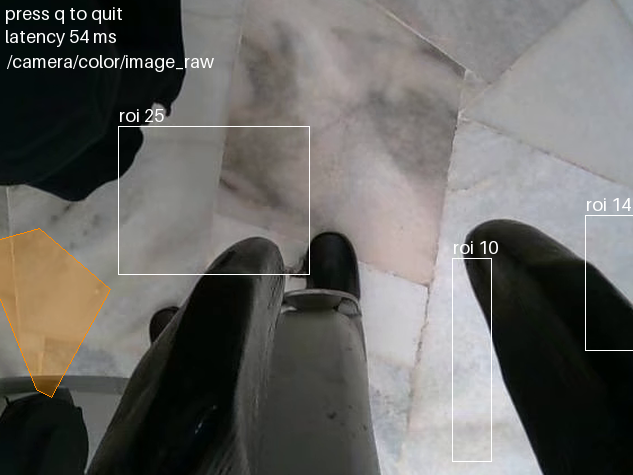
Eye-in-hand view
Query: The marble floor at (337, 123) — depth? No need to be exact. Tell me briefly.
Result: 0.62 m from the camera.
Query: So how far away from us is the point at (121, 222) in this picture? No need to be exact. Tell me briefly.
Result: Around 0.66 m.
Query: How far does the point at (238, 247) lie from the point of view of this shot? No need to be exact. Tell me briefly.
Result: The depth is 0.09 m.
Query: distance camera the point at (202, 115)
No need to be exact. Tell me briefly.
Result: 0.64 m or so.
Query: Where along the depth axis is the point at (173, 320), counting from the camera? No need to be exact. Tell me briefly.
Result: About 0.07 m from the camera.
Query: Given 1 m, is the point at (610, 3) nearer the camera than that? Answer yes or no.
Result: Yes
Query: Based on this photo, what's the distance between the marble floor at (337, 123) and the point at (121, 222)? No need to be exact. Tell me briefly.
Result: About 0.34 m.
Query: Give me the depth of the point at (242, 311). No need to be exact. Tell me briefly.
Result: The camera is 0.07 m from the point at (242, 311).
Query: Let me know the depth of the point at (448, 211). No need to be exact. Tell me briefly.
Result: Estimated at 0.62 m.
